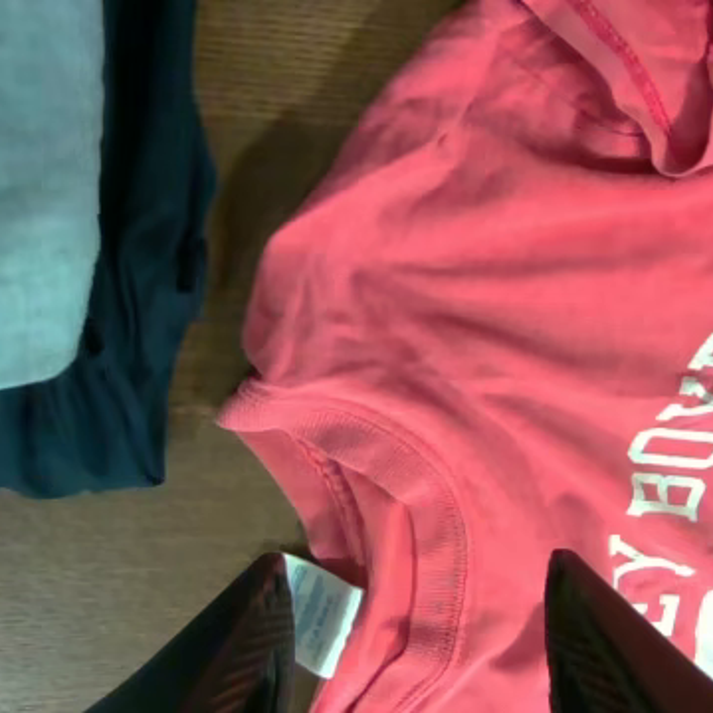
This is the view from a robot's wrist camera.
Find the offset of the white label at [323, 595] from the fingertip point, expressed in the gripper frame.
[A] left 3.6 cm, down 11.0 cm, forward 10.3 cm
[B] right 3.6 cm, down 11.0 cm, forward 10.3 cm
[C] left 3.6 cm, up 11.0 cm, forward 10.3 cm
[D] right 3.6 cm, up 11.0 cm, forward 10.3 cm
A
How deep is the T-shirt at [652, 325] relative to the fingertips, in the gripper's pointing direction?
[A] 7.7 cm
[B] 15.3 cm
B
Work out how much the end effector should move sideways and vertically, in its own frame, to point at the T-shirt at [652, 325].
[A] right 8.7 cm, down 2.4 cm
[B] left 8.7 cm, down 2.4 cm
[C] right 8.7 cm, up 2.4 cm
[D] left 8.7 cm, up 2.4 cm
A
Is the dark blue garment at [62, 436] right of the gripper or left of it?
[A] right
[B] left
B
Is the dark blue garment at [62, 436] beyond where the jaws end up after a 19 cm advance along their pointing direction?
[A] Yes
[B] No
B
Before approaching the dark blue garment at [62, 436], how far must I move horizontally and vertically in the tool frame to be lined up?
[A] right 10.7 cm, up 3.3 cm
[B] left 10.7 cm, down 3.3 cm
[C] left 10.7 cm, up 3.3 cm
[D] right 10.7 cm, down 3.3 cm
B
